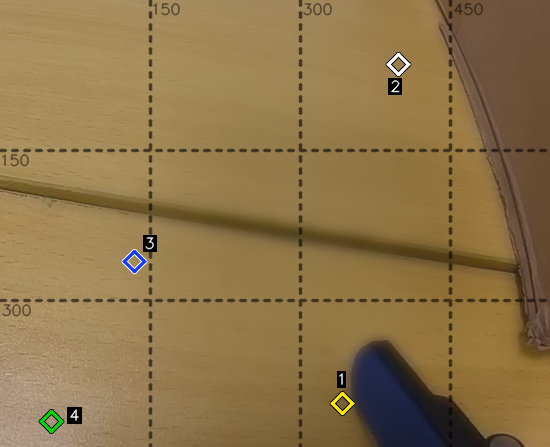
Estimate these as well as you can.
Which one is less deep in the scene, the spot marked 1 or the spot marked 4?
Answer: The spot marked 4 is closer.
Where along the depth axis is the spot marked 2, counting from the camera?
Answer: That's 20.7 cm.
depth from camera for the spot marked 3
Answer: It's roughly 12.7 cm from the lens.
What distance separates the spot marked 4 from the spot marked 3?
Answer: Looks like 4.9 cm.
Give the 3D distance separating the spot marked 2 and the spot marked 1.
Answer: About 15.1 cm apart.
